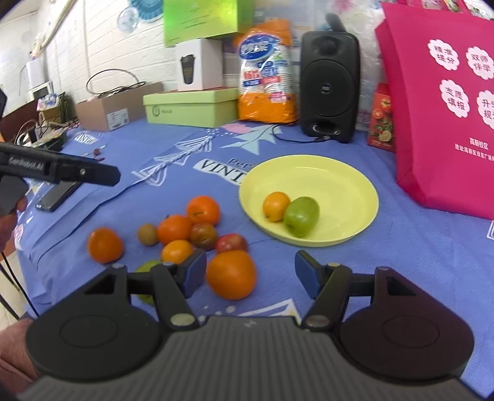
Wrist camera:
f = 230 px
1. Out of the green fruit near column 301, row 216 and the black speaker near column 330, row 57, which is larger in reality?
black speaker
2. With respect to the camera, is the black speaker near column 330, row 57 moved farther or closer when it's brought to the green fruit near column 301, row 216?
closer
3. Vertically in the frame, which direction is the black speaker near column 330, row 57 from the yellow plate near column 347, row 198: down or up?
up
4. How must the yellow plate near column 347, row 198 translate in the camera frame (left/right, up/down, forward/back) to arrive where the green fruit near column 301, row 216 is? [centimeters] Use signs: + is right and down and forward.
(-8.2, 1.9, -6.2)
